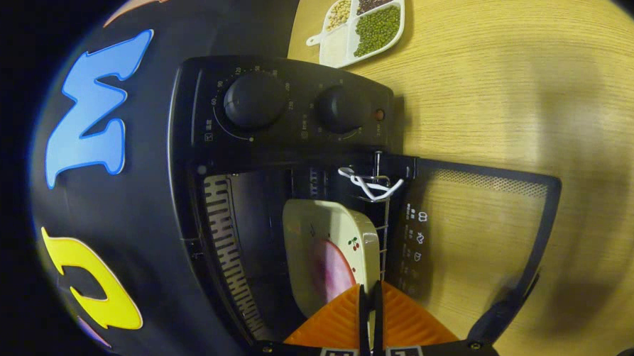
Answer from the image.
Question: am i right that point [434, 262] is further from camera than point [265, 108]
Answer: yes

Question: Camera-to-point [226, 281] range? Report lengths in metres.
Answer: 0.139 meters

Question: Compute the depth of the black oven at pixel [280, 116] in camera coordinates. Report lengths in metres.
Answer: 0.135 meters

Question: Estimate depth: point [282, 42]. Report lengths in metres.
Answer: 0.427 meters

Question: Please compute the straight-line distance between point [498, 95] and the black oven at pixel [280, 116]. Report lengths in metres.
Answer: 0.156 meters

